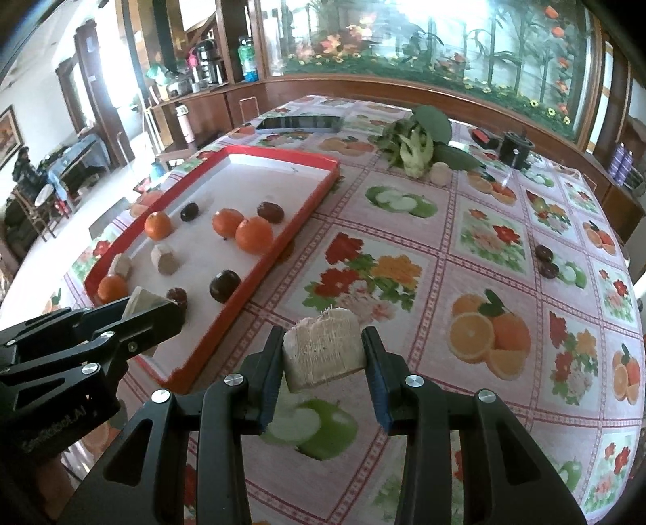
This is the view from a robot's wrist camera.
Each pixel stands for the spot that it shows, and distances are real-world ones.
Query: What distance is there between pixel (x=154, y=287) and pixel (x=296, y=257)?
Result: Best guess: 154 millimeters.
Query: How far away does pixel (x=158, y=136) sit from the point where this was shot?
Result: Looks like 1551 millimeters.
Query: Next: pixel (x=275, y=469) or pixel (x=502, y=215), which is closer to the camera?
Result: That would be pixel (x=275, y=469).
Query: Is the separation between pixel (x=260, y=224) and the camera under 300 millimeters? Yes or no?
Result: yes
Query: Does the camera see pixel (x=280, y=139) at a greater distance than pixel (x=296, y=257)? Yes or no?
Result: yes
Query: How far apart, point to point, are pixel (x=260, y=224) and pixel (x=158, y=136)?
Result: 2164 millimeters or so.
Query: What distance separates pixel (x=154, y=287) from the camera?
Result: Roughly 214 millimeters.
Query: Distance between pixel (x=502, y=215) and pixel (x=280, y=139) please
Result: About 382 millimeters, straight-line.
